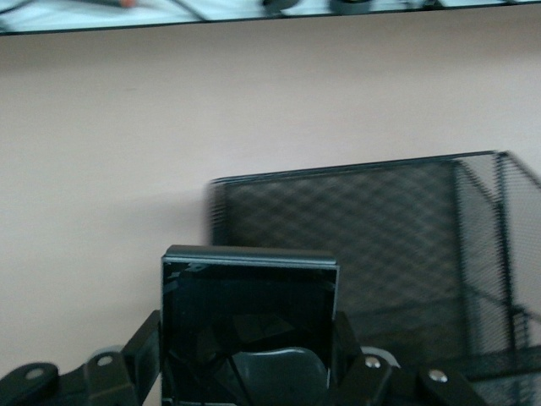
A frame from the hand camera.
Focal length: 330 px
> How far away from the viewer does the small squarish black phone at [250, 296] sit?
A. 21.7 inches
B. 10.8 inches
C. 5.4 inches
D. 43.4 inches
C. 5.4 inches
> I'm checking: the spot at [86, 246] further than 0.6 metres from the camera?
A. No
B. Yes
A. No
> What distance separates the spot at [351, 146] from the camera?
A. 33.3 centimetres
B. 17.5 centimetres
A. 33.3 centimetres
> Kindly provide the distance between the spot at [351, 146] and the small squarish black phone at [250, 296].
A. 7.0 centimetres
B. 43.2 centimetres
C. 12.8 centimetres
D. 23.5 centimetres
D. 23.5 centimetres
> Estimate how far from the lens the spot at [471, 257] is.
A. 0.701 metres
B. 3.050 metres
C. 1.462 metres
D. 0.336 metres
D. 0.336 metres
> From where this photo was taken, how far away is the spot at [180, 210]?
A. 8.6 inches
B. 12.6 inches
B. 12.6 inches
